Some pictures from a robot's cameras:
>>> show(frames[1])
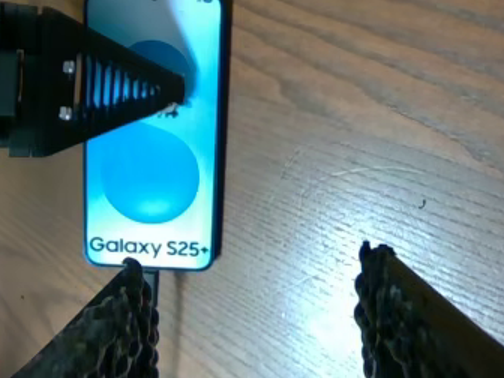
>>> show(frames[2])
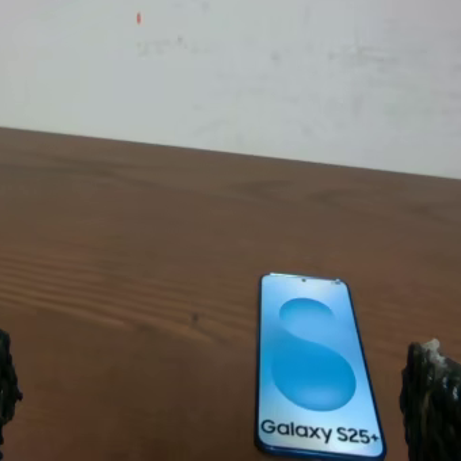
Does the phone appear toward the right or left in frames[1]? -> left
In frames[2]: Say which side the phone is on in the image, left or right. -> right
